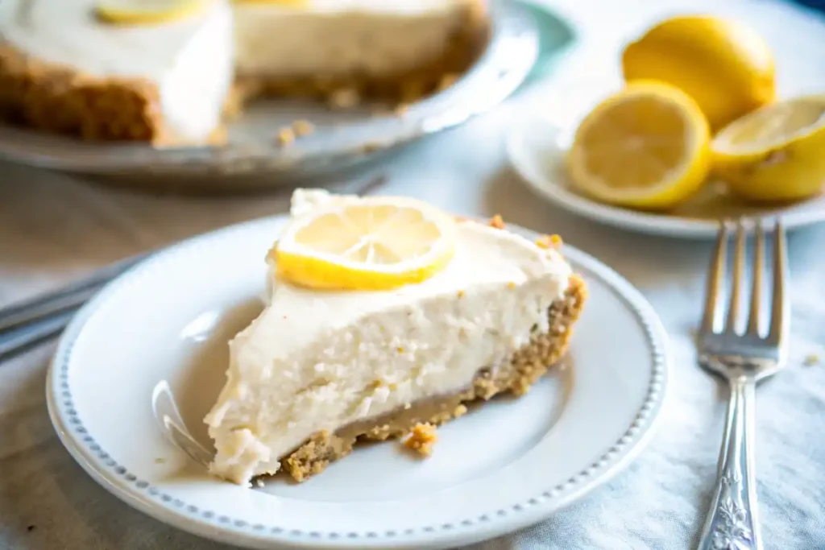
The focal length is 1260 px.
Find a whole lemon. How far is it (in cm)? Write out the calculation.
Position in the image: (706, 64)
Edges: (627, 45), (774, 84)
Size in the image = √((774 - 627)² + (84 - 45)²) = 152 px
True size ≈ 7.2 cm
Distance = focal length · true size / size in the image = 1260 · 7.2 / 152 = 59.7 cm
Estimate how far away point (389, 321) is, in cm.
45.1
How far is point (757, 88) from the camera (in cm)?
59.1
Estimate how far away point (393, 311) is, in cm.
44.9
